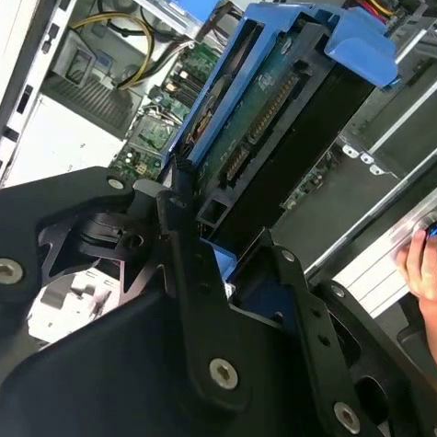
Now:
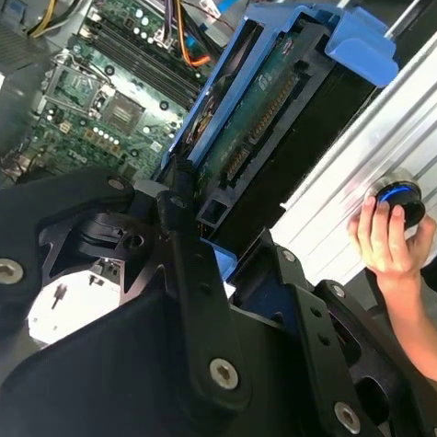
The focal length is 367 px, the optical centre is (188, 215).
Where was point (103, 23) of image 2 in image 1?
[188, 78]
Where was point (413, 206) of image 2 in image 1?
out of view
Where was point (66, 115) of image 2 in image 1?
[142, 157]
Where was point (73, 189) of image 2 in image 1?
on the gripper
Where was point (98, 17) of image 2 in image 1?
[186, 74]
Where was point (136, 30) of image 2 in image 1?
hidden
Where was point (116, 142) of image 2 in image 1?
hidden
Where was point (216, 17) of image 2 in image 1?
hidden
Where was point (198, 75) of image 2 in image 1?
hidden
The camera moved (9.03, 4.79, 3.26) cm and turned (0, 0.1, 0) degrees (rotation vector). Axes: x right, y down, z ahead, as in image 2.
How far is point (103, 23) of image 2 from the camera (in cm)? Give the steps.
Match in image 1: (188, 78)
Lens distortion: small
With the camera's turn undone = (188, 78) rotated by (0, -0.1, 0) degrees = (187, 78)
Parallax in x = 187 - 103 = 84 px
Pixels from centre = 187 - 188 = -1 px
Depth = (focal length * move right - pixels from centre * move ahead) / parallax = (367 * 9.03 - (-1) * 3.26) / 84 = (3314.01 - (-3.26)) / 84 = 3317.27 / 84 = 39.5 cm
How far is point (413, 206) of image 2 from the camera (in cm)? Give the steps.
Match in image 1: out of view, so can't triangulate
Estimated depth: about 47.3 cm
